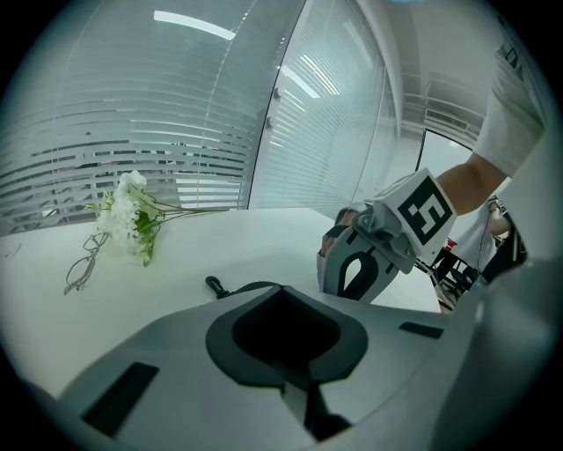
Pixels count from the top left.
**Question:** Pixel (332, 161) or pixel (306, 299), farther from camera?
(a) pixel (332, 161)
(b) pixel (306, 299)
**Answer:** (a)

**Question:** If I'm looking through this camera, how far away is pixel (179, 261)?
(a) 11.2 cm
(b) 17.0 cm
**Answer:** (b)

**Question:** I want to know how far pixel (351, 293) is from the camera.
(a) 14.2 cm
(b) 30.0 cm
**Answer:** (a)

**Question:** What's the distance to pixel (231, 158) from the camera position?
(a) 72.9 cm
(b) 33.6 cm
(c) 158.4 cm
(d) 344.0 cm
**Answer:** (b)

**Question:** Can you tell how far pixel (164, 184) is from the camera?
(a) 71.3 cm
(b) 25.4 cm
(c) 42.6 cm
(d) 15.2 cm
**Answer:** (b)

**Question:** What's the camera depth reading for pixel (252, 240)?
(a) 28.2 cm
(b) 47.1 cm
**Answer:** (a)

